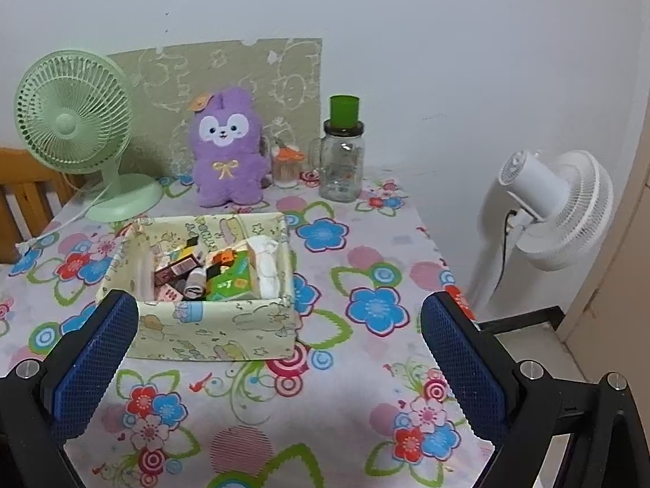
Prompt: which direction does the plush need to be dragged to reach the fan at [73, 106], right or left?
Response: left

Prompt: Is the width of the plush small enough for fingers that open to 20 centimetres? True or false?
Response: true

